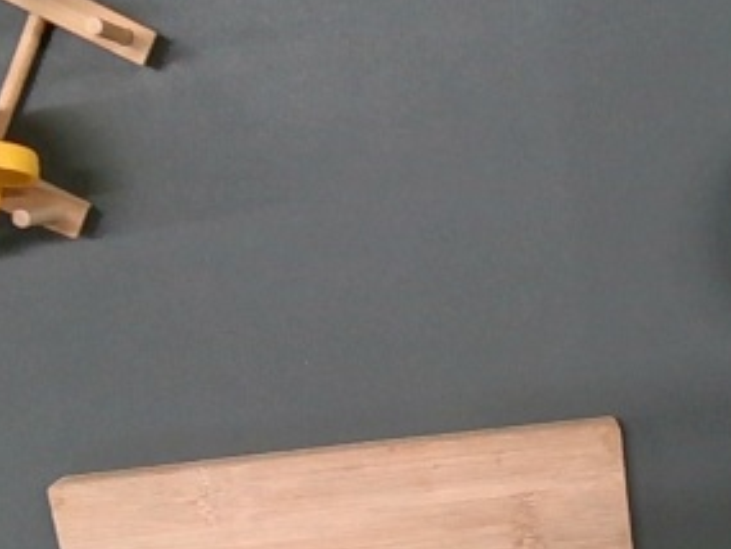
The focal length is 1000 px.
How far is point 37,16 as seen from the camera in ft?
1.77

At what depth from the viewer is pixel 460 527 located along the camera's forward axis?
55.5cm

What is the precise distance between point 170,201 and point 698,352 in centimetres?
30.5

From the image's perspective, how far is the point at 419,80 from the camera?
54.4 cm

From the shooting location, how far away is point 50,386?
0.59 m

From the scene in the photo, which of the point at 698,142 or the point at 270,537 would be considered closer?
the point at 698,142

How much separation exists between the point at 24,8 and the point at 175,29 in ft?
0.27

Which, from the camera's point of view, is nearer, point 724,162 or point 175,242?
point 724,162

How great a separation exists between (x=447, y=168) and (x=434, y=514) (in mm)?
194

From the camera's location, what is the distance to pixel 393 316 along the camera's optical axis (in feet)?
1.84

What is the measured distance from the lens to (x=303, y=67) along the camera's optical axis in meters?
0.55

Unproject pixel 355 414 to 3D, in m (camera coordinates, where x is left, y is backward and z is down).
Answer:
(0.005, -0.570, 0.080)

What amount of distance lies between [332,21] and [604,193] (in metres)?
0.17

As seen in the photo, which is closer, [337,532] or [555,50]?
[555,50]

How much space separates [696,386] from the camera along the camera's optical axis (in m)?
0.54

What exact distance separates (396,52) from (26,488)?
33.1 cm

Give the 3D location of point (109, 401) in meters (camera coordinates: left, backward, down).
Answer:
(0.146, -0.589, 0.074)

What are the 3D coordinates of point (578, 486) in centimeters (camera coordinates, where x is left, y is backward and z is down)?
(-12.0, -54.2, 11.9)

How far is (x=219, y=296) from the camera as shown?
0.57 meters

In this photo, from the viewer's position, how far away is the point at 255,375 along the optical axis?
57.6 cm

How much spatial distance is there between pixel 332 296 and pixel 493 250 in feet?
0.31
